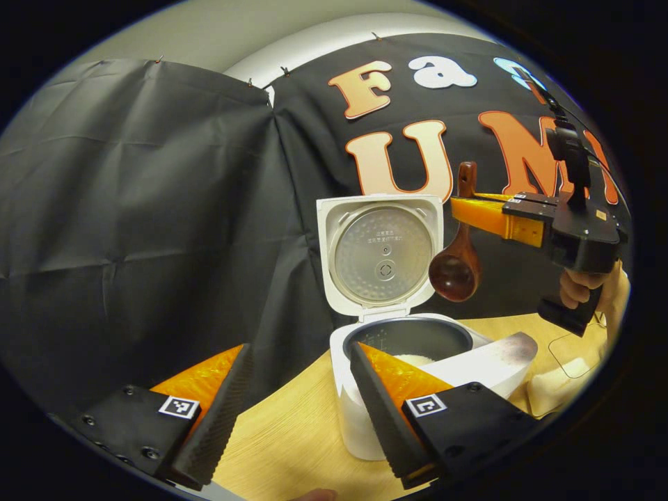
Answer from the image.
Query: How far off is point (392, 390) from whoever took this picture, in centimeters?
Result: about 8.6 centimeters
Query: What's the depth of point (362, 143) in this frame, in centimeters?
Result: about 63.3 centimeters
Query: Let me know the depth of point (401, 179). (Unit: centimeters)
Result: about 58.8 centimeters
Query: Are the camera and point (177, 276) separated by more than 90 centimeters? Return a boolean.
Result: false
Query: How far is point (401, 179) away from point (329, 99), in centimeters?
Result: about 48.6 centimeters
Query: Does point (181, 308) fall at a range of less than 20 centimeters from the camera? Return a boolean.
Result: false
